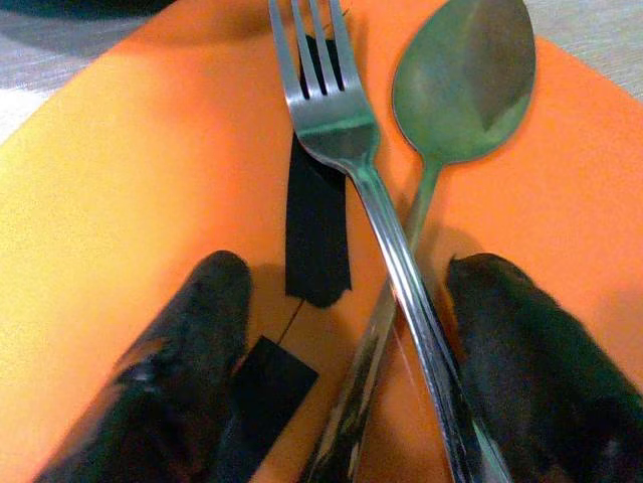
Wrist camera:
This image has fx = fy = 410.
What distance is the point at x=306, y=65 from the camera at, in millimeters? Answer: Approx. 118 mm
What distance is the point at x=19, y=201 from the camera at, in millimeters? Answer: Approx. 105 mm
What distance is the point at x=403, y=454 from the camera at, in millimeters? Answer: Approx. 89 mm
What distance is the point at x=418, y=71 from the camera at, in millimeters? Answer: Approx. 118 mm
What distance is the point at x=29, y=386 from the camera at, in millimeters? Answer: Approx. 92 mm
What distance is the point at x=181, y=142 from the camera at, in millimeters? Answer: Approx. 115 mm
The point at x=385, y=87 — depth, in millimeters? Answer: Approx. 123 mm
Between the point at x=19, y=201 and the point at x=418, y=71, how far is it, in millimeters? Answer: Approx. 114 mm
